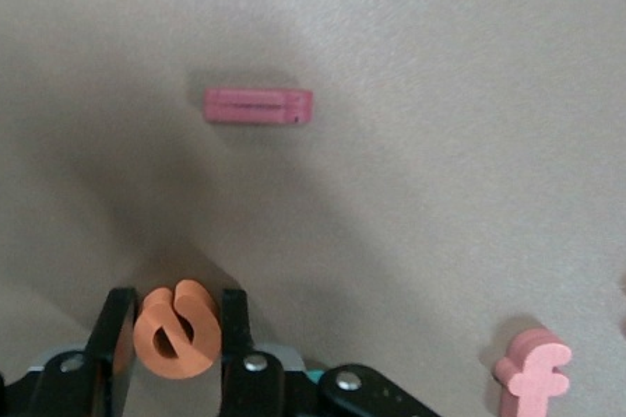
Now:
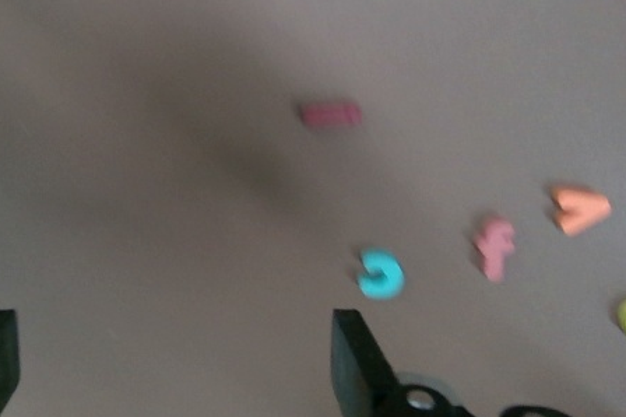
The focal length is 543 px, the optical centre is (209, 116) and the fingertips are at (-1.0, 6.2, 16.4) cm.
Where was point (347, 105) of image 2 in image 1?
[289, 91]
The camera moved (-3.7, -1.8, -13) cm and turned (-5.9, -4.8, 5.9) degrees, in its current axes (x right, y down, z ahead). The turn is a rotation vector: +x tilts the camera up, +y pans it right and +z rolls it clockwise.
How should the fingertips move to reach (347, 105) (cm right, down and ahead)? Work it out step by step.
Match in image 1: (289, 91)
Lens distortion: small
Corrected for the turn = (289, 91) rotated by (5.9, 4.8, -5.9) degrees = (331, 23)
Parallax in y = 23 - 105 = -82 px
Pixels from centre = 23 - 116 = -93 px
Depth = (focal length × move down - pixels from centre × move ahead) / parallax = (543 × (-1.8) - (-93) × (-13)) / (-82) = (-977.4 - 1209) / (-82) = -2186.4 / (-82) = 26.7 cm
Right of the camera = (x - centre x) × depth / focal length = (347 - 209) × 26.7 / 543 = 6.8 cm
Down from the camera = (y - centre y) × depth / focal length = (105 - 116) × 26.7 / 543 = -0.5 cm
Offset = (right, down, depth) - fingertips = (6.8, -0.5, 26.7) - (-1.0, 6.2, 16.4) = (7.8, -6.7, 10.3) cm
Would the fingertips close on that exact spot? no
